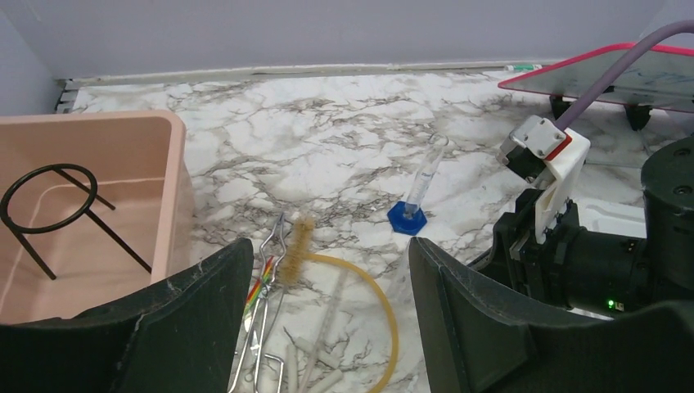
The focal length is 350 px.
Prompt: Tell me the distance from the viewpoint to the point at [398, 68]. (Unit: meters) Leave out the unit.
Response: 0.709

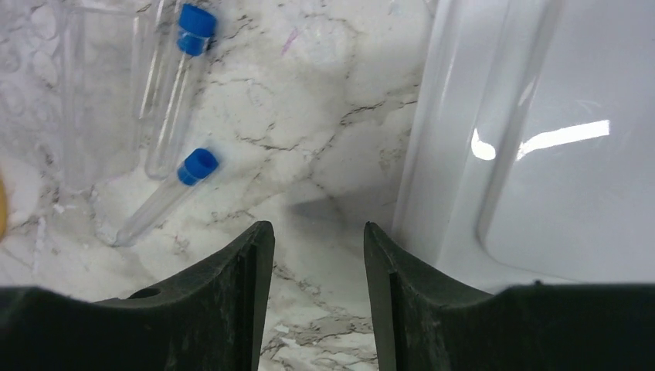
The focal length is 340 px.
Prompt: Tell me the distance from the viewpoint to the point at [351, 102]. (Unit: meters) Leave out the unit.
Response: 0.136

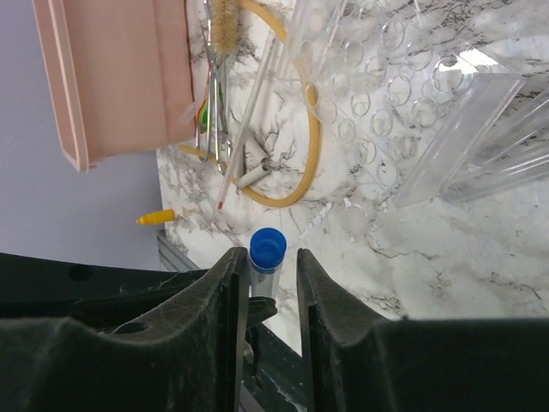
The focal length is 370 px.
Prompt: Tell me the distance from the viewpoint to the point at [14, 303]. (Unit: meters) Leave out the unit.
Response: 0.138

